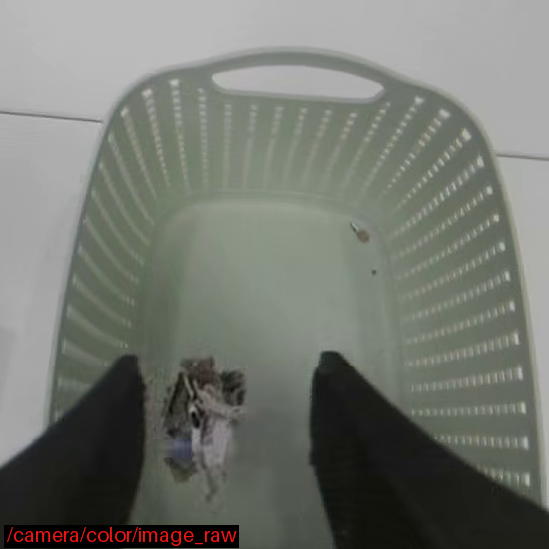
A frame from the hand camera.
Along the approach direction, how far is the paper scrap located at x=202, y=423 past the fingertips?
Approximately 10.7 centimeters.
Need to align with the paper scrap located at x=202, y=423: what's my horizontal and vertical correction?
1.0 centimeters to the left and 10.8 centimeters down in the tool frame.
